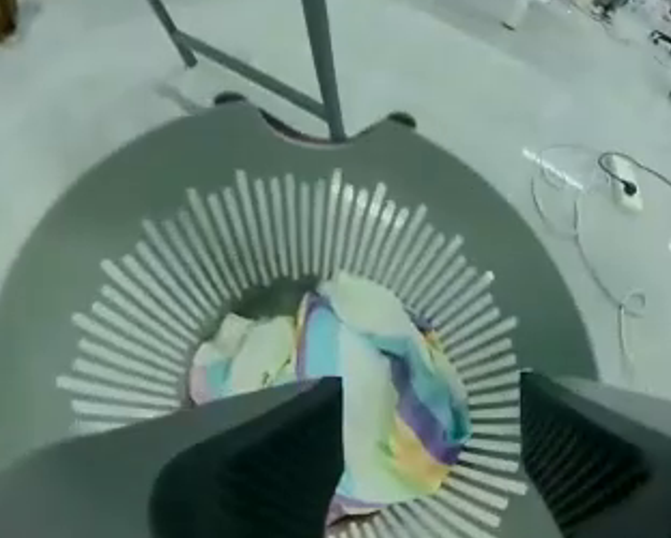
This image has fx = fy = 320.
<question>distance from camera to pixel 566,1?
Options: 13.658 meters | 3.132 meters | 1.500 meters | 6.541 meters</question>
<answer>1.500 meters</answer>
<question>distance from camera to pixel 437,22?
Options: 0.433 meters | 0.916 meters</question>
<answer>0.916 meters</answer>
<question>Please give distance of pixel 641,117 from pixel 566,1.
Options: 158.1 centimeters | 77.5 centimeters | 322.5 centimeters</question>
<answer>158.1 centimeters</answer>
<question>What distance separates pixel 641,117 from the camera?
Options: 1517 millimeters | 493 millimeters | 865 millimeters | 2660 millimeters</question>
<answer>865 millimeters</answer>
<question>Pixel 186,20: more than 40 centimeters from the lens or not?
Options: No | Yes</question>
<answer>Yes</answer>
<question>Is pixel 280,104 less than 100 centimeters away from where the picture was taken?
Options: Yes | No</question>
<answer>Yes</answer>
